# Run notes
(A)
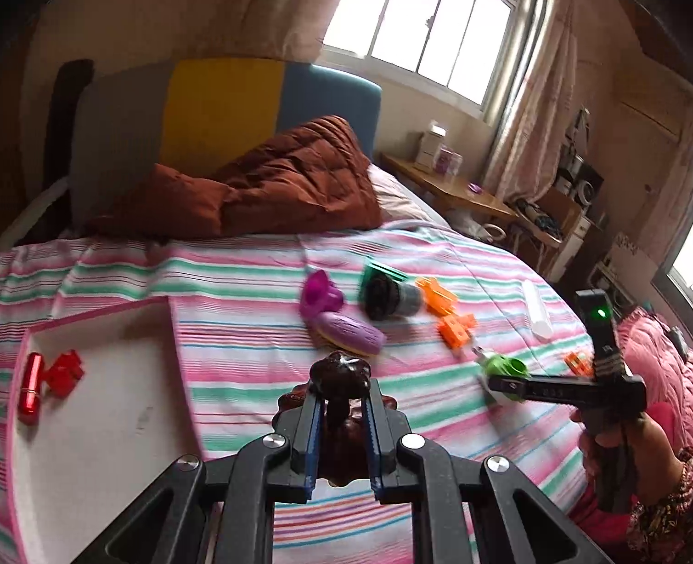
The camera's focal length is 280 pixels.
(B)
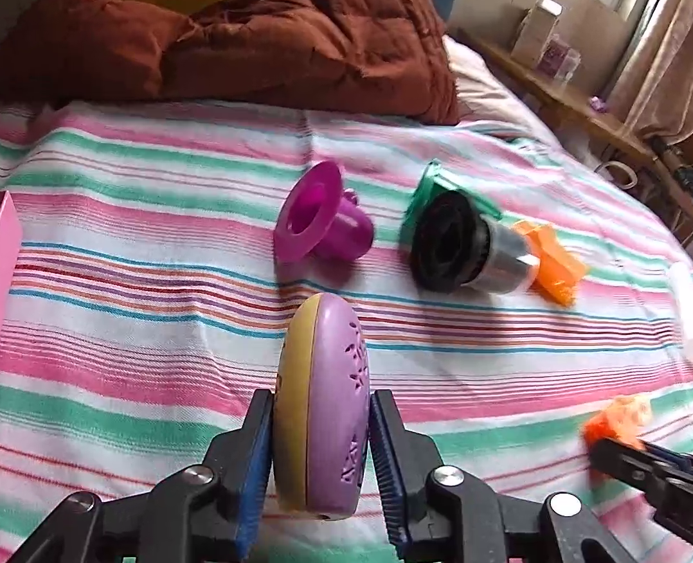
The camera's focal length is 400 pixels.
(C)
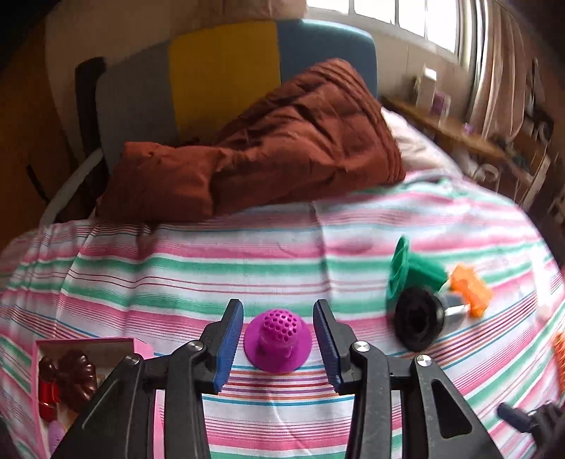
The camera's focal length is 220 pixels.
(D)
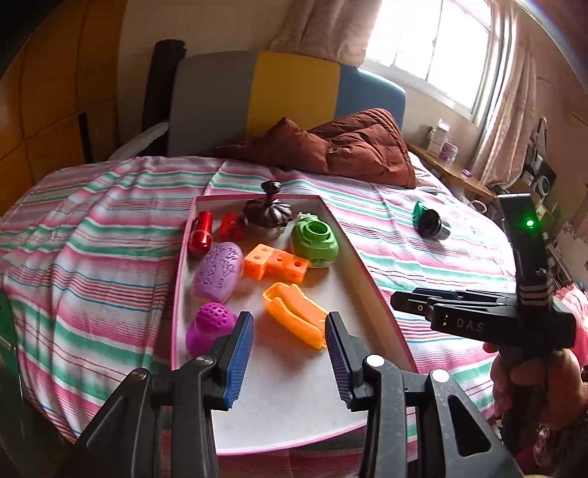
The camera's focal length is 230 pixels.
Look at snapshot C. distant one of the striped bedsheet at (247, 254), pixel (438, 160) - Pixel (438, 160).
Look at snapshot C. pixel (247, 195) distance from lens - 250 mm.
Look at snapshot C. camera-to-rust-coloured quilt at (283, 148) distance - 244 mm.
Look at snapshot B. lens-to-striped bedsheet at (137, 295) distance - 160 mm.
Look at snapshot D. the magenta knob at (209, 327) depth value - 147 mm.
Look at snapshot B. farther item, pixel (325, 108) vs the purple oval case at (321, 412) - Pixel (325, 108).
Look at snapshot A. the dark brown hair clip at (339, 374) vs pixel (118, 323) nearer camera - The dark brown hair clip at (339, 374).
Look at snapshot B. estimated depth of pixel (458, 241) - 205 mm.
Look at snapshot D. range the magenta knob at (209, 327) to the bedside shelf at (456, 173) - 1303 mm.
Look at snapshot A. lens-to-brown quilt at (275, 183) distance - 431 mm.
